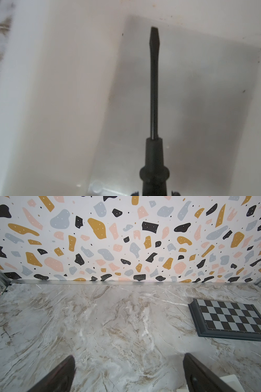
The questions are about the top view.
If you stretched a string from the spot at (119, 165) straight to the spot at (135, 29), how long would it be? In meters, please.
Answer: 0.092 m
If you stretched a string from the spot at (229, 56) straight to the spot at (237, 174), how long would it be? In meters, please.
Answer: 0.078 m
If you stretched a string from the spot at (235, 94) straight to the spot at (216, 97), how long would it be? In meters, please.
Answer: 0.014 m
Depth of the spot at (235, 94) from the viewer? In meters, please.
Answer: 0.115 m
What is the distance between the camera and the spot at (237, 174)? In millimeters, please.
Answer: 113 mm
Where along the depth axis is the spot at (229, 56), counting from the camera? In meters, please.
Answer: 0.116 m
